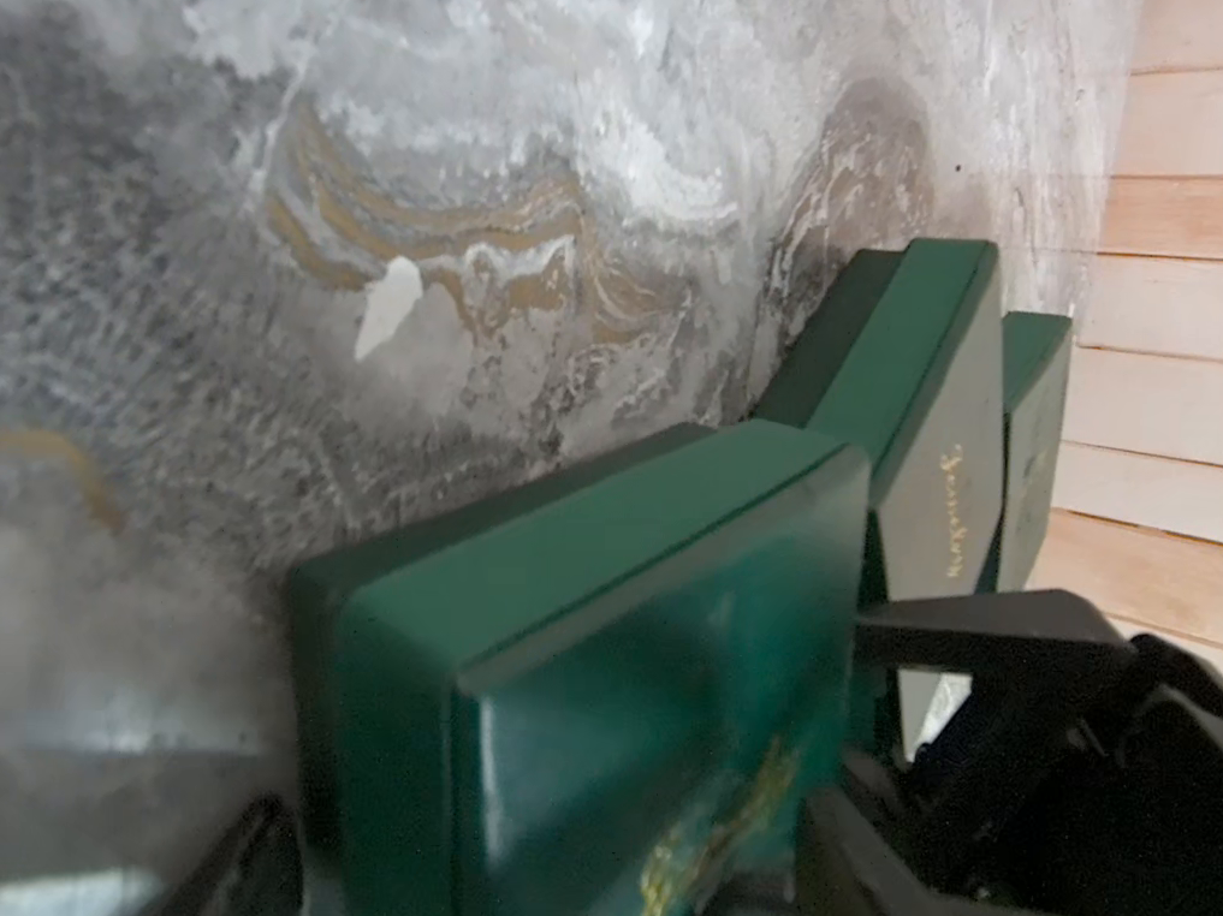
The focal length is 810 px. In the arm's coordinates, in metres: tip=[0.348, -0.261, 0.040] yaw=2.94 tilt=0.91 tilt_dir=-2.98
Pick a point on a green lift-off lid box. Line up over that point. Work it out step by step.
Green lift-off lid box: pixel (569, 662)
Spot straight below the gripper: (405, 742)
Error right in the image ≈ -0.007 m (measured in the arm's xy plane; from this camera angle, the point appears right of the landing spot)
Error up in the image ≈ 0.025 m
Image right, in the arm's axes = (cos(yaw), sin(yaw)) = (cos(2.94), sin(2.94)) = (-0.980, 0.200)
Image up, in the arm's axes = (-sin(yaw), cos(yaw)) = (-0.200, -0.980)
Move = error right × image right + error up × image up = -0.007 × (-0.980, 0.200) + 0.025 × (-0.200, -0.980) = (0.002, -0.026) m
Goal = tip + move = (0.348, -0.261) + (0.002, -0.026) = (0.350, -0.287) m
Length of the move = √(0.002² + (-0.026)²) = 0.026 m
Lined up before the move (within 0.02 m)? 0.026 ≥ 0.02, so no
